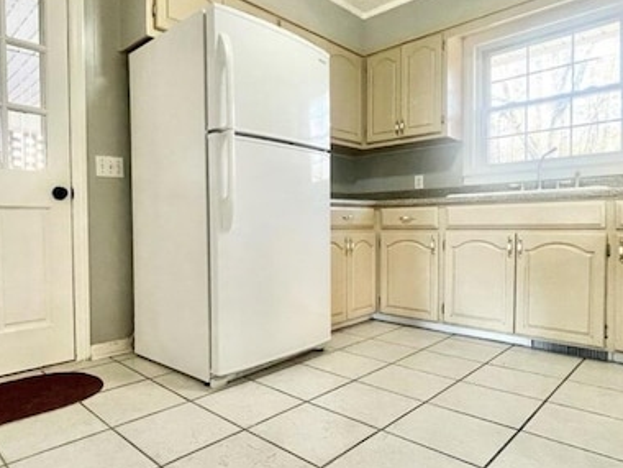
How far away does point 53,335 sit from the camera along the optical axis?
1.97 m

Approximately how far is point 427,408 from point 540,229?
133 centimetres

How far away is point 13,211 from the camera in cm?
183

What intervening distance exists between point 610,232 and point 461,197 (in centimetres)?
74

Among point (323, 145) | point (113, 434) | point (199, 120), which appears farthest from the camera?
point (323, 145)

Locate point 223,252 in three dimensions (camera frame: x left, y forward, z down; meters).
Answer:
(0.38, 1.77, 0.08)

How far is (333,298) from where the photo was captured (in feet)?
9.11

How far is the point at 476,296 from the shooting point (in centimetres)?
274

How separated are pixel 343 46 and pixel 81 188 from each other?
2291 mm

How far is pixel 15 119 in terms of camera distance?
72.7 inches

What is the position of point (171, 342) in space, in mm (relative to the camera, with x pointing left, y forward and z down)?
(680, 1958, 517)

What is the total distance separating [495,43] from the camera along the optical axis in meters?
3.25

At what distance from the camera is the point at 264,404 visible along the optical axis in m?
1.68

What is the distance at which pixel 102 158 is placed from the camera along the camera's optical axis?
2142 mm

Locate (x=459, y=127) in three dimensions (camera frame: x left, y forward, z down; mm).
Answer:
(-1055, 3319, -782)

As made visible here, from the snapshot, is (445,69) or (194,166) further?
(445,69)

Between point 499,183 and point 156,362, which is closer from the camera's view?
point 156,362

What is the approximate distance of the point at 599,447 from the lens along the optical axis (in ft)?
4.85

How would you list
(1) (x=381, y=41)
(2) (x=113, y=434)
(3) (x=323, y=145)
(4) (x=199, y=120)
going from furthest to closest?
1. (1) (x=381, y=41)
2. (3) (x=323, y=145)
3. (4) (x=199, y=120)
4. (2) (x=113, y=434)

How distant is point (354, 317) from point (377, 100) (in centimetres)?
174

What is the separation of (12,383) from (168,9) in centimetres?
195

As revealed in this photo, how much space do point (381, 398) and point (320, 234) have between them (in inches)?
34.2

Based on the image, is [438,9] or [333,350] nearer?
[333,350]
